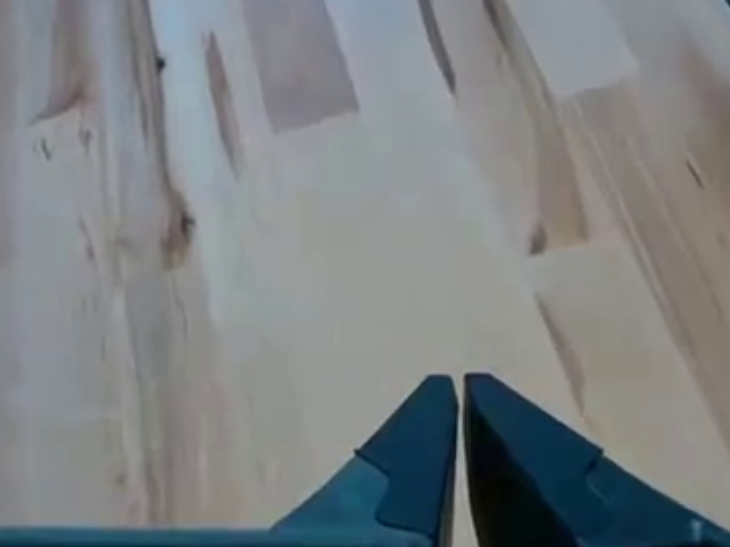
- Depth estimate for the surface at column 384, row 242, please.
- 282 millimetres from the camera.
- Check whether the distance from the camera to the surface at column 471, row 541 exceeds 150 millimetres. Return a boolean.
- True
- Say which is nearer to the lens: the surface at column 104, row 487 or the surface at column 147, row 284.
- Looks like the surface at column 104, row 487.
- From where this photo was taken, how far away is the surface at column 268, row 1?
- 363 millimetres, roughly.
- Measure the straight-line distance from the surface at column 384, row 242 to the surface at column 268, row 1.
- ~168 millimetres
- how far is the surface at column 147, row 284 from the surface at column 104, row 487 in real life
- 87 millimetres or so.
- Give the depth of the surface at column 313, row 379 relative to the camera.
- 259 millimetres from the camera.
- How far does the camera sit from the surface at column 481, row 161?
- 292 millimetres from the camera.
